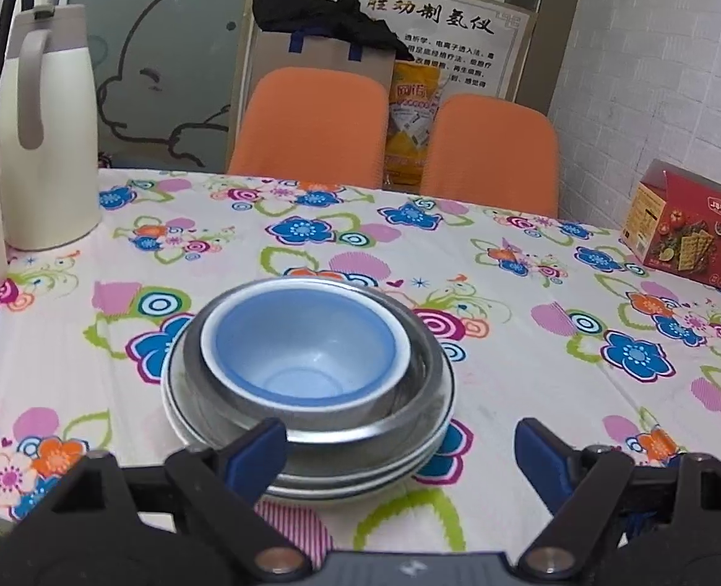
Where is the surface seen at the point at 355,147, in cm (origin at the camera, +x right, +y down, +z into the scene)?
(-1.7, -34.4, 105.9)

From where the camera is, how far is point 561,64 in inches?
55.18

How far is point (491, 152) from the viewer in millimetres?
1111

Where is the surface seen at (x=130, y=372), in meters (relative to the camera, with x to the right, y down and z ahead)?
(-0.166, 0.054, 0.298)

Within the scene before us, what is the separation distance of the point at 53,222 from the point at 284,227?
0.276 m

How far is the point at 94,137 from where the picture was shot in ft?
1.453

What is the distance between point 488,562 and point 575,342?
401mm

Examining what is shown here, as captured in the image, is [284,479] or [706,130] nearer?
[284,479]

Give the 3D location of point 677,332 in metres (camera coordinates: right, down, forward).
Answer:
(0.381, 0.045, 0.460)

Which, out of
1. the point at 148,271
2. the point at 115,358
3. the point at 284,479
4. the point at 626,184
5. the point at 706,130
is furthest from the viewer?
the point at 626,184

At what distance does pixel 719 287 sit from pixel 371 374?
0.693 metres

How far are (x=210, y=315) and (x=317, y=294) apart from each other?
0.234ft

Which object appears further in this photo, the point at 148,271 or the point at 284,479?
the point at 148,271

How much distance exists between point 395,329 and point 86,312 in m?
0.268

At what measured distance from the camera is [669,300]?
535 mm

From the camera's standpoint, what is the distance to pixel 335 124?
1.054m

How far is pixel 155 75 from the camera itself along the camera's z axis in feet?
4.714

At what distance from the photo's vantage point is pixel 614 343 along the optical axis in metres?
0.418

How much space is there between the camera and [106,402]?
0.884ft

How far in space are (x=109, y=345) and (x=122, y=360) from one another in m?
0.023

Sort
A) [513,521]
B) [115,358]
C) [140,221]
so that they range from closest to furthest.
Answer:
[513,521] < [115,358] < [140,221]

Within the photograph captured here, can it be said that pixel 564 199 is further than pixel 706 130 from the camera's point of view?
Yes

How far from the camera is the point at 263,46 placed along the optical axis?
1.224 metres
